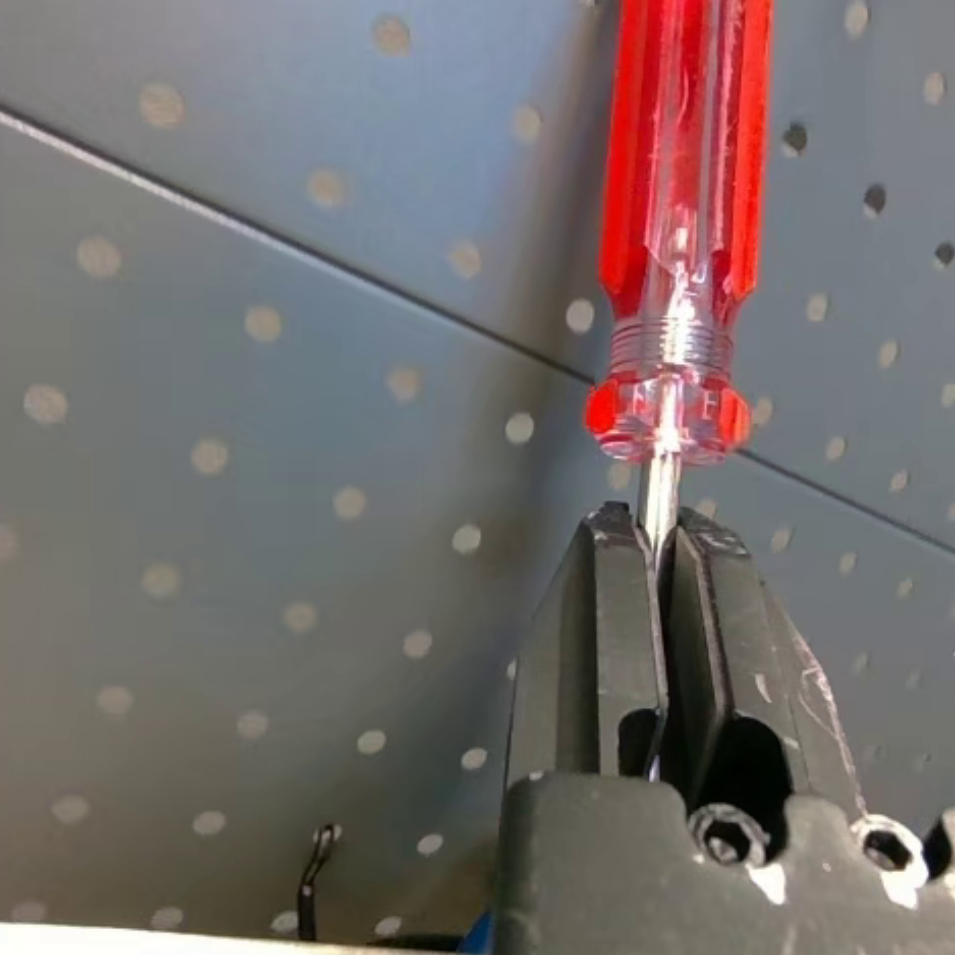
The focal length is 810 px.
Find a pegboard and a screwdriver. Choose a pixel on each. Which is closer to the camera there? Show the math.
Pegboard: at (275, 336), depth: about 13.7 cm
Screwdriver: at (687, 143), depth: about 11.6 cm
Compare the depths: 11.6 < 13.7
Closer to the camera: screwdriver
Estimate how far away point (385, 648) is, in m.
0.16
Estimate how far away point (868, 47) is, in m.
0.16
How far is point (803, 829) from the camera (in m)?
0.06
